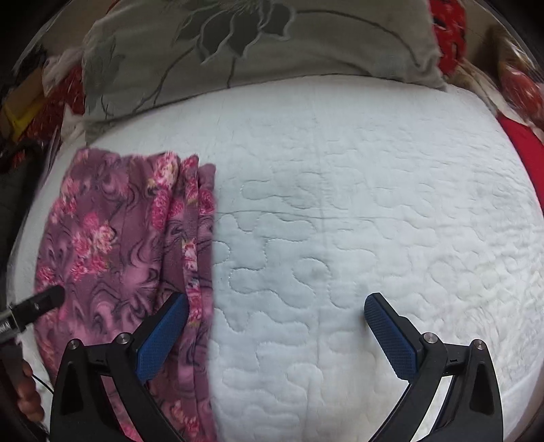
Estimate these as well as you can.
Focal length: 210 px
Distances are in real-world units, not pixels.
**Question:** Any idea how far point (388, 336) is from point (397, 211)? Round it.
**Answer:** It comes to 0.09 meters.

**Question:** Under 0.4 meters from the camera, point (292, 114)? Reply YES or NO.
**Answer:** YES

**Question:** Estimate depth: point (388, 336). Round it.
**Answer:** Its depth is about 0.08 meters.

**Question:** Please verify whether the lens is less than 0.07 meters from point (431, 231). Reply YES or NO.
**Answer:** NO

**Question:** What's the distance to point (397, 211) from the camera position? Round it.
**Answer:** The camera is 0.13 meters from point (397, 211).

